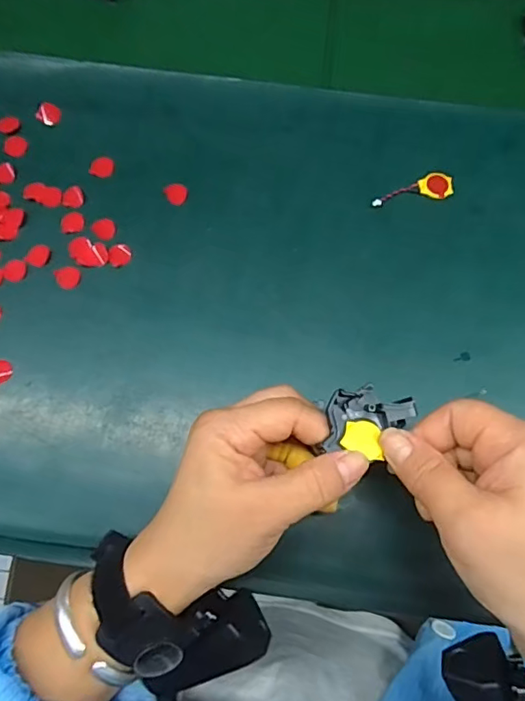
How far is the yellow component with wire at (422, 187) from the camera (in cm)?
37.6
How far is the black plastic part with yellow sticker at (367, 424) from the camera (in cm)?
26.9
